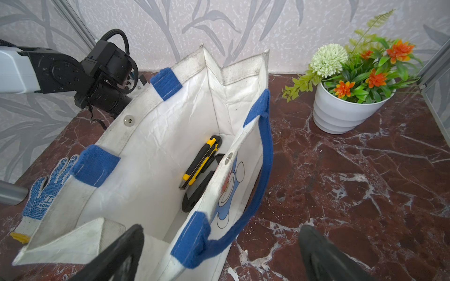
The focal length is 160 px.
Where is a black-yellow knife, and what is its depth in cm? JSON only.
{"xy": [200, 163], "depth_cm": 38.3}
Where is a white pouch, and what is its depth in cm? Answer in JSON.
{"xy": [199, 101], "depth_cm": 30.1}
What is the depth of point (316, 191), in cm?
33.7
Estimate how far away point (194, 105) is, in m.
0.297
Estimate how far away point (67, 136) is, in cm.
56.5
